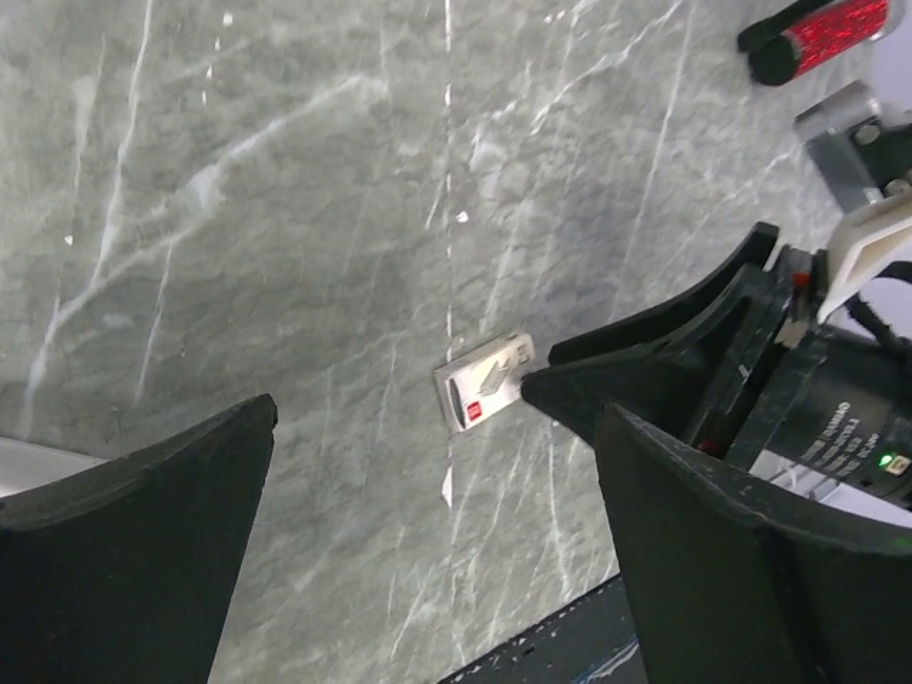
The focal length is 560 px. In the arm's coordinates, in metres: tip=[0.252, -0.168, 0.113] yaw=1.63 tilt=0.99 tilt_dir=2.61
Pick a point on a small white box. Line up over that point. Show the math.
Small white box: at (476, 385)
Where the gripper would land: (277, 364)
Error right in the image: about 0.095 m
Error up in the image: about -0.017 m
Image right, in the arm's axes = (cos(yaw), sin(yaw)) = (cos(1.63), sin(1.63)) = (-0.059, 0.998)
Image up, in the arm's axes = (-sin(yaw), cos(yaw)) = (-0.998, -0.059)
Move = error right * image right + error up * image up = 0.095 * (-0.059, 0.998) + (-0.017) * (-0.998, -0.059) = (0.011, 0.096) m
New position = tip + move = (0.252, -0.168) + (0.011, 0.096) = (0.263, -0.072) m
Length of the move = sqrt(0.011^2 + 0.096^2) = 0.097 m
Lined up before moving (within 0.02 m)? 0.097 >= 0.02, so no
